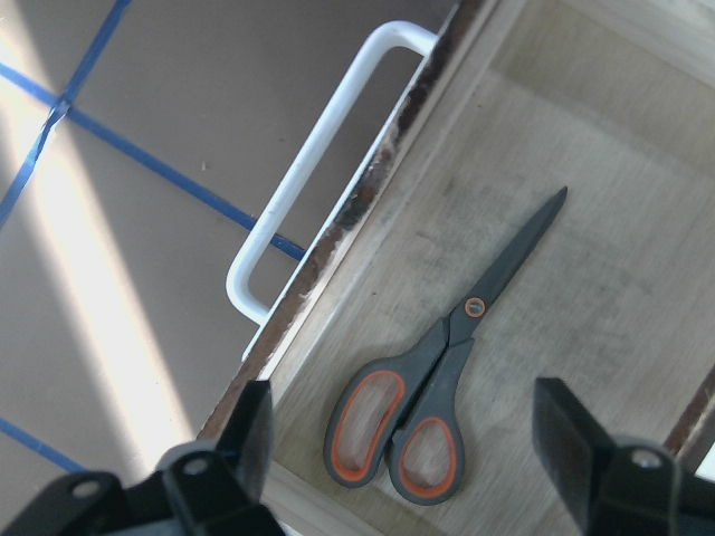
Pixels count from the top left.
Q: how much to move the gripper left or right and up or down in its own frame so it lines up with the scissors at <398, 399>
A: 0.1 in to the right, 2.3 in down
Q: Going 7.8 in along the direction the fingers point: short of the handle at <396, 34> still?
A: no
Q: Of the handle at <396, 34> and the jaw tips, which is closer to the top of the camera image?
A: the handle at <396, 34>
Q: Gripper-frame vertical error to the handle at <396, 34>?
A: 5.1 in up
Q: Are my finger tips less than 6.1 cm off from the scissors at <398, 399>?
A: no
